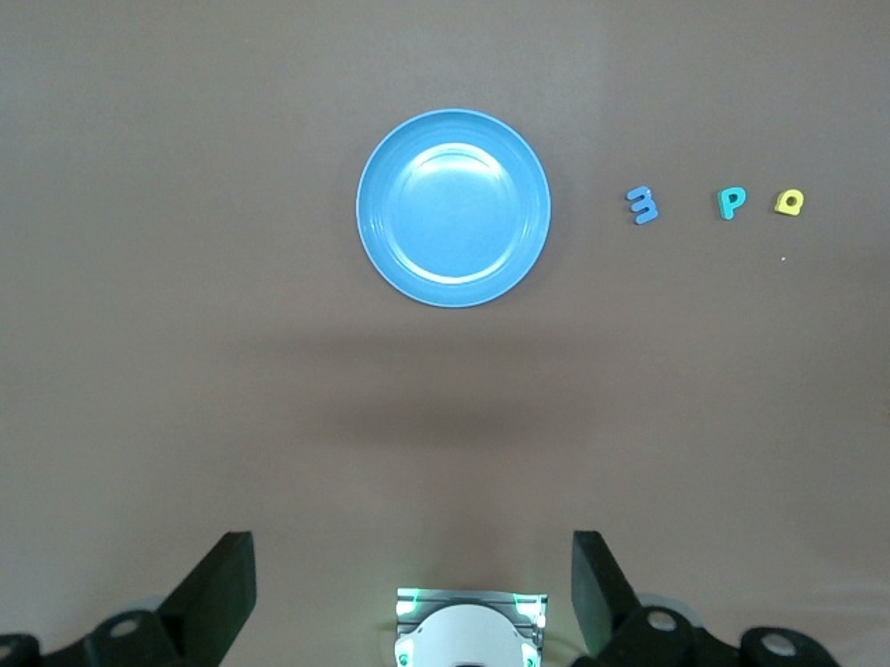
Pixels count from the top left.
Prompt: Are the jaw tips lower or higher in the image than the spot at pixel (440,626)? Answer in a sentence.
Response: The jaw tips are higher in the image.

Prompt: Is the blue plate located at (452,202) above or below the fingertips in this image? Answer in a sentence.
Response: In the image, the blue plate located at (452,202) is above the fingertips.

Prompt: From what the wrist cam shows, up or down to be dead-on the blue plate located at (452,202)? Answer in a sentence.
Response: Go up.

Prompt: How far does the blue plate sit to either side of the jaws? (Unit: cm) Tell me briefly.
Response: 1.3 cm right, roughly.

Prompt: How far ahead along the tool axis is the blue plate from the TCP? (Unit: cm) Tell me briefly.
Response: Roughly 41.6 cm ahead of the tips.

